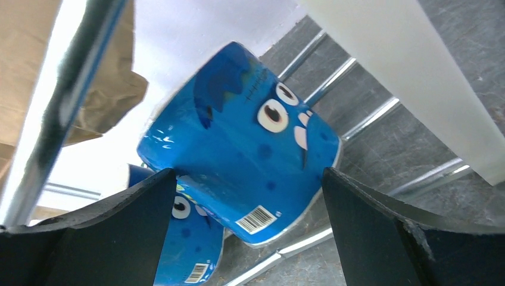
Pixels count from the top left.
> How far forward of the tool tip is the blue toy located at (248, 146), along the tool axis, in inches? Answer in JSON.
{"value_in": 0.4}
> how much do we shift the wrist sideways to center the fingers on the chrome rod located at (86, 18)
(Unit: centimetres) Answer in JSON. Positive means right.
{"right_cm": -3.0}
